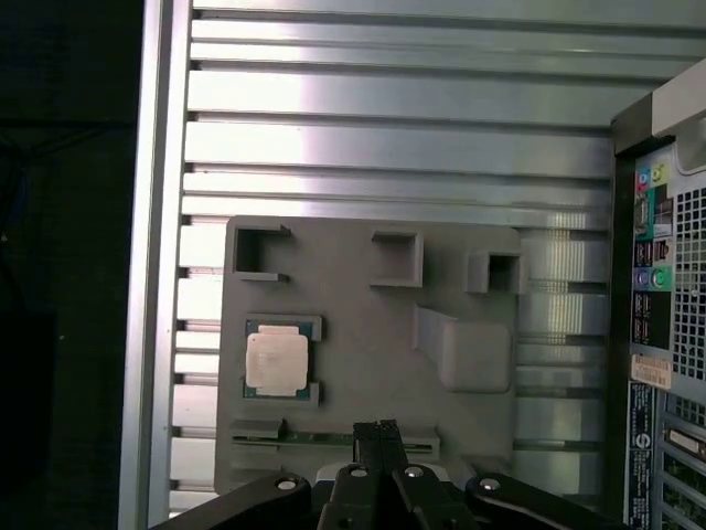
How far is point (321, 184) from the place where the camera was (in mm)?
333

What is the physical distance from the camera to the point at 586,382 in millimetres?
328

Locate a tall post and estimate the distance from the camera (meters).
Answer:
[463,347], 0.183 meters

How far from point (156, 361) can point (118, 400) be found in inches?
39.49

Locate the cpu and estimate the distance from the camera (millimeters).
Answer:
[276,361], 307 millimeters

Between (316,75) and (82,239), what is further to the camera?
(82,239)

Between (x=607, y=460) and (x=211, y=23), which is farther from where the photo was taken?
(x=211, y=23)

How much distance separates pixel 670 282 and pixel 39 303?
4.537ft

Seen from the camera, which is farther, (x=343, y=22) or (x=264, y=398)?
(x=343, y=22)

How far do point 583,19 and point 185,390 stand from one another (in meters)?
0.41

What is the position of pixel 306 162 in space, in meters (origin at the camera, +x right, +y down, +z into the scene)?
(-0.034, -0.081, 0.333)

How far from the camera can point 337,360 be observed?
32.2 cm

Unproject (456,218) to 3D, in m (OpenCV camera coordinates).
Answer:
(0.080, -0.039, 0.331)

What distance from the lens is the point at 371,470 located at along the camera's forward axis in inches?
4.39

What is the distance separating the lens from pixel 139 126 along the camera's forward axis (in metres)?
0.33

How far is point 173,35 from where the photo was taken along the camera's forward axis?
0.34 metres

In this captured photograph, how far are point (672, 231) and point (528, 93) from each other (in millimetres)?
142

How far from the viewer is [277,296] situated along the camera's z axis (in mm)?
323

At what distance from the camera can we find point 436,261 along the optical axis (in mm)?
324
